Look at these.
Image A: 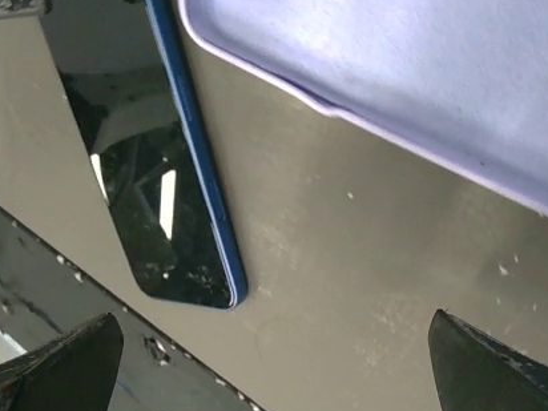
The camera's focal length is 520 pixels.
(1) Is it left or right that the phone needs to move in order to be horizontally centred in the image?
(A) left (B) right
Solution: B
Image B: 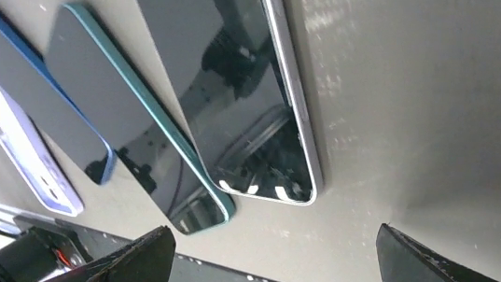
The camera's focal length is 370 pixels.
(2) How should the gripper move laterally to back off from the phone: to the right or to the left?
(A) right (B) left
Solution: A
